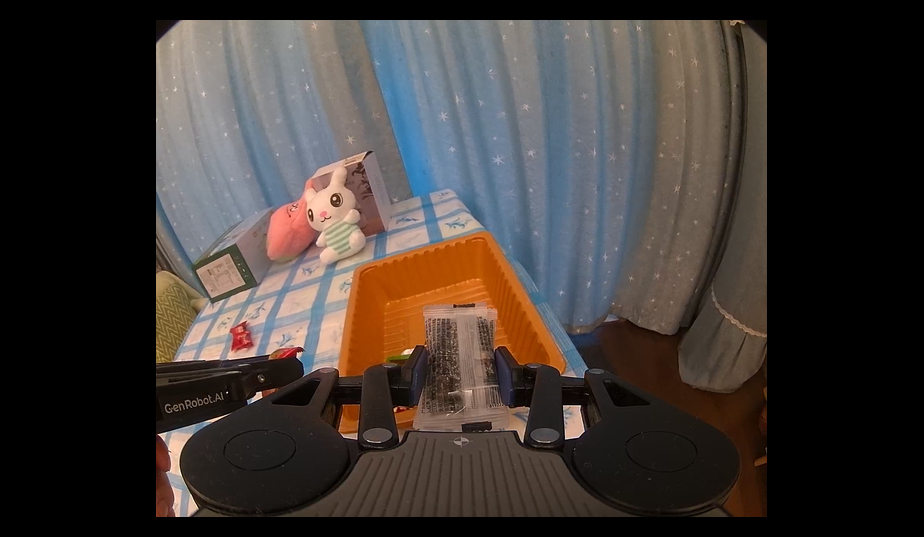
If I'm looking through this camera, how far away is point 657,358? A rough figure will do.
1.03 metres
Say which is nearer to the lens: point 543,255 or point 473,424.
point 473,424
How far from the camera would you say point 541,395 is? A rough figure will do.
0.08 metres
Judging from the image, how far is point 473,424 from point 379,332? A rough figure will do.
0.29 metres
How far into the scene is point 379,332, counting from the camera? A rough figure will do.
0.39 metres
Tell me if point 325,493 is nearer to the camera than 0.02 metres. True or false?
false
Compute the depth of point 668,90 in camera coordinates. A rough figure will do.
0.56 metres
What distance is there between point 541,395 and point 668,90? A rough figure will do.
1.03 metres
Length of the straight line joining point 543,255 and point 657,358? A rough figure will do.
0.75 metres
